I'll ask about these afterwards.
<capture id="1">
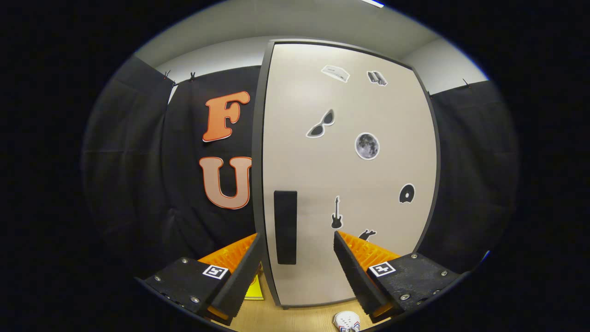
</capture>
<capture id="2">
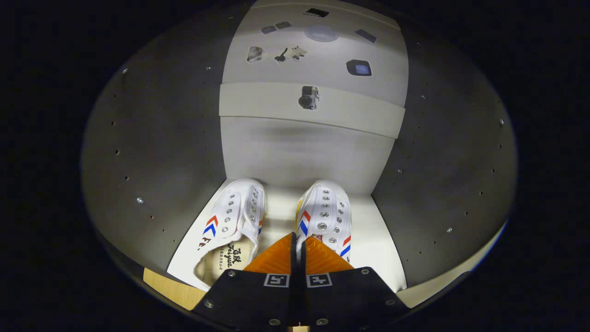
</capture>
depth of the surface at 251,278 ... 6 centimeters
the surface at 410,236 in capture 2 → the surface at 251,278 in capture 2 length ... 23 centimeters
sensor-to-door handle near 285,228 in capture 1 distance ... 21 centimeters
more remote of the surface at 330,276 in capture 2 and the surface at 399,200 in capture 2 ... the surface at 399,200 in capture 2
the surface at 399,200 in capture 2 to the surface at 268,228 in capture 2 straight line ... 22 centimeters
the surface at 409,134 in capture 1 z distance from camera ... 21 centimeters
